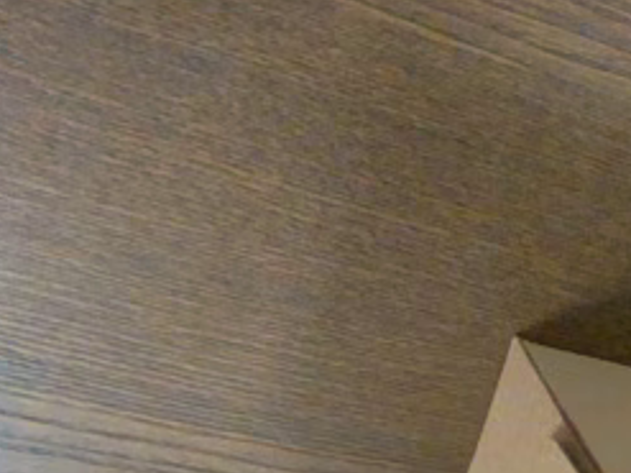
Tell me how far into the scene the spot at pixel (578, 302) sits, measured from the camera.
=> Roughly 25.5 centimetres.
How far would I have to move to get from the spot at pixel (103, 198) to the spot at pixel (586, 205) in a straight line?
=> Best guess: 14.5 centimetres.
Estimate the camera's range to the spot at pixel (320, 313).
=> About 26.0 centimetres.
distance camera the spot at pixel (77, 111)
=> The spot at pixel (77, 111) sits about 25.1 centimetres away.
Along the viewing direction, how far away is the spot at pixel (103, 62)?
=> Somewhere near 24.7 centimetres.
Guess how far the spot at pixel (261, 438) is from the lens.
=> The depth is 27.0 centimetres.
